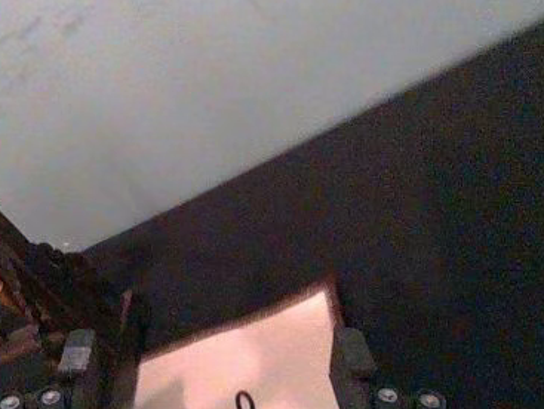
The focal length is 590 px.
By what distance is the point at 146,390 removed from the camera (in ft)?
1.10

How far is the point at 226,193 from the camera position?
445 mm

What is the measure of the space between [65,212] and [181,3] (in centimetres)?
21.2

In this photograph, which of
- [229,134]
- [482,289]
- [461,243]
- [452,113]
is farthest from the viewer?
[229,134]

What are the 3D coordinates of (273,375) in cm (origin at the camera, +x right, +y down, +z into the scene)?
(0.0, 8.4, 29.6)

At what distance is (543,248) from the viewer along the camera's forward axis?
0.28 metres

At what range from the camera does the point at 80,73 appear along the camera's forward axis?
40.7cm

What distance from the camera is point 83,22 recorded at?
0.38 m

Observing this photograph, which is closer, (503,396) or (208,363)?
(503,396)

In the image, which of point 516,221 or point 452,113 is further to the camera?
point 452,113

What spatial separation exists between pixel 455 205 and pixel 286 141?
15.9 cm

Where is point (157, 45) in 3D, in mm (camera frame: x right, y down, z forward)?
(-80, -112, 397)

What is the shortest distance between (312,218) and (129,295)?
0.13m

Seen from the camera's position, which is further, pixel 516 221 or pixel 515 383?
pixel 516 221

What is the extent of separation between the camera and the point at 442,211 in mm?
322

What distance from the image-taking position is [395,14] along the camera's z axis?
1.285 feet

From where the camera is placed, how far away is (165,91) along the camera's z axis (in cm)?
41.9

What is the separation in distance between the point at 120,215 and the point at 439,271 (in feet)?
0.93

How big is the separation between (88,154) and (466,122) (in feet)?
0.90

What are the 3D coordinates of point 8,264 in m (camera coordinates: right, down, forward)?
(-0.136, 0.031, 0.288)

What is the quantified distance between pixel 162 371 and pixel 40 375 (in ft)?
0.38

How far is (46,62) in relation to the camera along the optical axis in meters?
0.40

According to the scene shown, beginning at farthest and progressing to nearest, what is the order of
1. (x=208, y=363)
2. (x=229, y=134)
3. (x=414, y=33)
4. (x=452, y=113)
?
(x=229, y=134)
(x=414, y=33)
(x=452, y=113)
(x=208, y=363)
